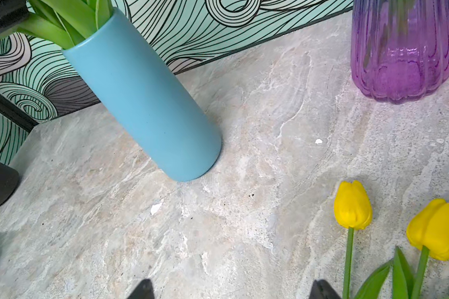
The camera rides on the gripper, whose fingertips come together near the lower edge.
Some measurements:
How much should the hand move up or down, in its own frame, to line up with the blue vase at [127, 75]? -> 2.2 centimeters up
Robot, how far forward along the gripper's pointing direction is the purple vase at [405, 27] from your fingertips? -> Approximately 22.2 centimeters
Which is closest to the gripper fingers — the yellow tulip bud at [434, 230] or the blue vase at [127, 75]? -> The yellow tulip bud
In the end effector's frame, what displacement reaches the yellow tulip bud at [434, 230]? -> 16.7 centimeters right / 6.9 centimeters down / 10.4 centimeters forward
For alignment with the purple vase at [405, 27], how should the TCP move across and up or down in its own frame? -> 17.2 centimeters right / 6.5 centimeters up
